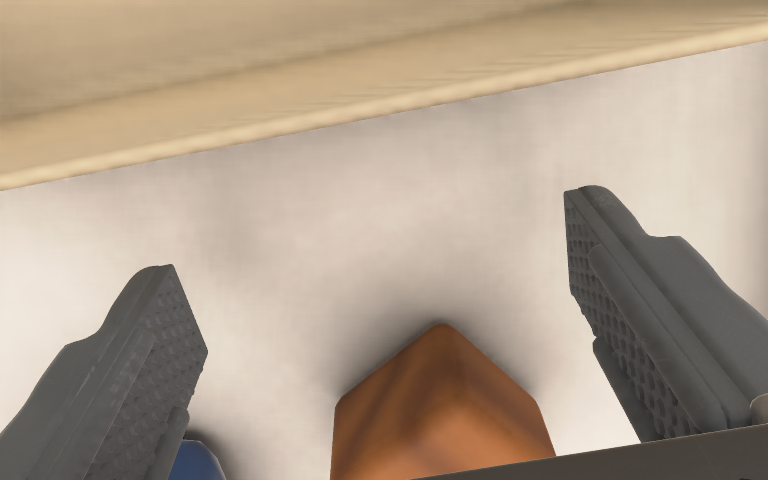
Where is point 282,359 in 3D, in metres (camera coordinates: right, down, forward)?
(-0.032, 0.038, 0.192)

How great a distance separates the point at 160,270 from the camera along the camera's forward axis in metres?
0.147

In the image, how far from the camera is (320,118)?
0.317 ft

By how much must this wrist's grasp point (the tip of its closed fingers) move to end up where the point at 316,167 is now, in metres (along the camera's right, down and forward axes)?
(-0.016, -0.028, 0.011)

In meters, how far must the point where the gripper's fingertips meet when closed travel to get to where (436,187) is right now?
0.032

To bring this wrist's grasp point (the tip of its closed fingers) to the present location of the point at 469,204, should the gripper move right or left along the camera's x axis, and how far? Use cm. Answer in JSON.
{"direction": "right", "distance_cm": 2.6}

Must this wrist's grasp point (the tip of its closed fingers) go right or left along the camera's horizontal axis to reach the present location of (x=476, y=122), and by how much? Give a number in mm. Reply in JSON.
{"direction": "right", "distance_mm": 26}

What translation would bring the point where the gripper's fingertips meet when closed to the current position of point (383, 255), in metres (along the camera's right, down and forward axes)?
(0.002, -0.005, 0.023)

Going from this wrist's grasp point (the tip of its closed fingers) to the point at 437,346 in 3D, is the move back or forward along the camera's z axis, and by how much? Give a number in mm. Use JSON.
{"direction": "forward", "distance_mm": 20}

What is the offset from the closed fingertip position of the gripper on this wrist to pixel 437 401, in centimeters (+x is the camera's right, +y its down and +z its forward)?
(1.6, 3.2, 0.3)

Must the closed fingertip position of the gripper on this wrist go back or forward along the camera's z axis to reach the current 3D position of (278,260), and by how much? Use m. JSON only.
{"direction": "forward", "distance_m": 0.023}

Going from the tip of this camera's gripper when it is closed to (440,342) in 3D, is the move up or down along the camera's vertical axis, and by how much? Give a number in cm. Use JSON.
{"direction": "down", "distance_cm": 2.0}

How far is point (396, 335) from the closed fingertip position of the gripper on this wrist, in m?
0.042

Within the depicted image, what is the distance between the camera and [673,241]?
114 millimetres

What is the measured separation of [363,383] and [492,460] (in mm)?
48

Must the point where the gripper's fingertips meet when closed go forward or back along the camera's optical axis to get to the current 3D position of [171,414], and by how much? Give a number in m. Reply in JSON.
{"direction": "back", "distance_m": 0.019}

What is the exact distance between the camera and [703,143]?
0.535 ft

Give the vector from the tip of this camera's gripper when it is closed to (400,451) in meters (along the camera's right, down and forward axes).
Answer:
(0.007, 0.046, 0.005)

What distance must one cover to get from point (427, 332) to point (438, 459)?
1.48 inches

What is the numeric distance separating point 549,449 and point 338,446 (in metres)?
0.060
